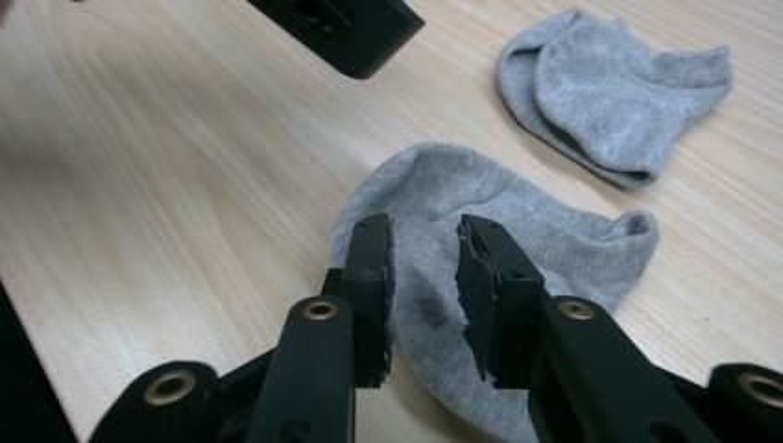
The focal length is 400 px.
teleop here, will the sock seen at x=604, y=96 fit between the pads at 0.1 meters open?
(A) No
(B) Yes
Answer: (B) Yes
